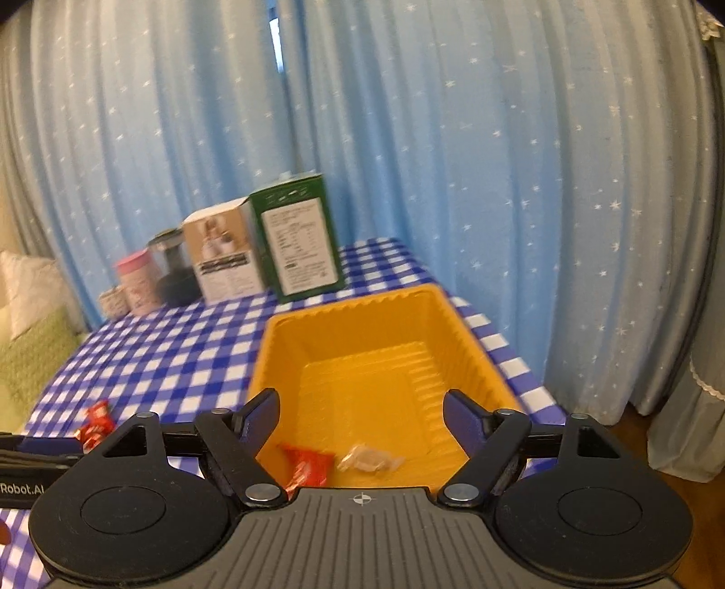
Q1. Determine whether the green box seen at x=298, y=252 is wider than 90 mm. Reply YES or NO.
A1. YES

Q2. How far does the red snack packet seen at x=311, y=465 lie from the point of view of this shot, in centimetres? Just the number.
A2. 24.8

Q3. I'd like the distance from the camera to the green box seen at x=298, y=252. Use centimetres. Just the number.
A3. 55.0

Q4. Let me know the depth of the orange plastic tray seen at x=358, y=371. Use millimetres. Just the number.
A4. 391

